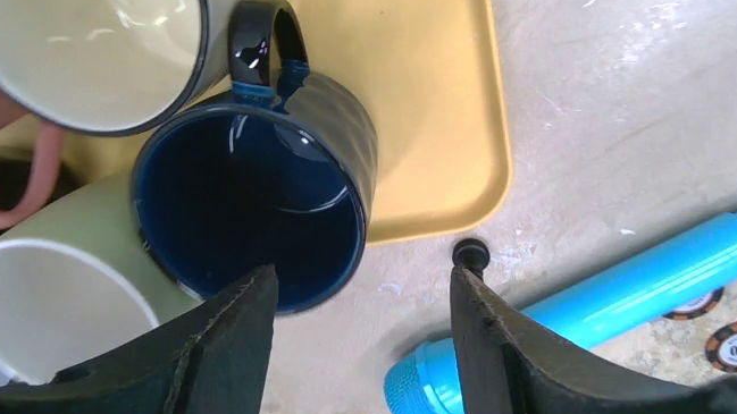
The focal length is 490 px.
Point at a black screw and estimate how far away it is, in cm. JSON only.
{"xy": [471, 253], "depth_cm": 27.0}
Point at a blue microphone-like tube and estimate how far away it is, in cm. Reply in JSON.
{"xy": [604, 309], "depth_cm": 25.3}
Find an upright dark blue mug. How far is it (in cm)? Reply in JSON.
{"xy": [253, 207], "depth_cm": 25.0}
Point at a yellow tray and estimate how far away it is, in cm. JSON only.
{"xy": [424, 92], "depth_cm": 23.8}
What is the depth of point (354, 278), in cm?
29.5
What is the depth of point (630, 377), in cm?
7.0
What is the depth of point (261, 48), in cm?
16.1
